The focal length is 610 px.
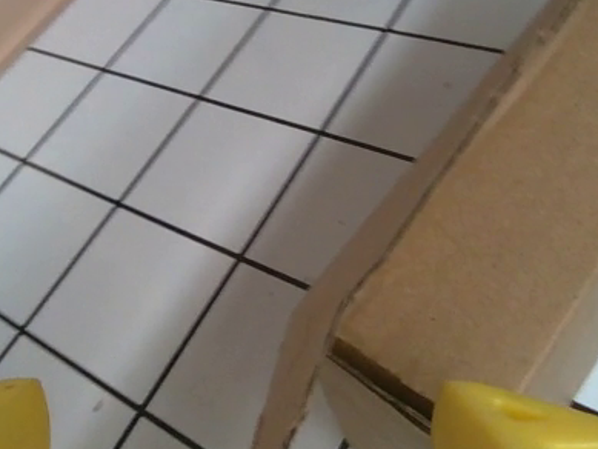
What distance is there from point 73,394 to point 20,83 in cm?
28.8

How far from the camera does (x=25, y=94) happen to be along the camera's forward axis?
1.569 feet

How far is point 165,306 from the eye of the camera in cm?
34.7

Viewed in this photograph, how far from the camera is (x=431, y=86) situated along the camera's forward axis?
39.6 centimetres

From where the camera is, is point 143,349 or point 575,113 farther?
point 143,349

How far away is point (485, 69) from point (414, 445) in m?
0.292

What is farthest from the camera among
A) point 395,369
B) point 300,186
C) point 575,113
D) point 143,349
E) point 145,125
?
point 145,125

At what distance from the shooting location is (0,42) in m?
0.517

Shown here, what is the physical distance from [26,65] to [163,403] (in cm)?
33.8

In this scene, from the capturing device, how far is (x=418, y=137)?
377 millimetres

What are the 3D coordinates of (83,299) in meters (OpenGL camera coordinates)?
(-0.130, -0.045, -0.360)

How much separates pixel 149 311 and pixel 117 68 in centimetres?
22.3

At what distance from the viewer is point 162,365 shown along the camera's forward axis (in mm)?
328

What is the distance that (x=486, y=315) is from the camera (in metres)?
0.145

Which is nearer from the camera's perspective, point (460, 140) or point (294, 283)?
point (460, 140)

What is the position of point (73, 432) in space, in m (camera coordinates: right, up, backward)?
(-0.120, -0.110, -0.316)

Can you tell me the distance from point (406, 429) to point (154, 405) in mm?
198

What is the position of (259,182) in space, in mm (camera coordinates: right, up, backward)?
(-26, 27, -382)

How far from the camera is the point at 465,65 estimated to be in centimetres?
40.0

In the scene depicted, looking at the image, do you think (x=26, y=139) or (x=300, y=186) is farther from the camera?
(x=26, y=139)

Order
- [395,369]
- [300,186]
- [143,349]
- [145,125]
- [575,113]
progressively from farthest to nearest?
[145,125], [300,186], [143,349], [575,113], [395,369]

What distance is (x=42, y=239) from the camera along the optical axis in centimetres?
39.2

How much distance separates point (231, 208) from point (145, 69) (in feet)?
0.530
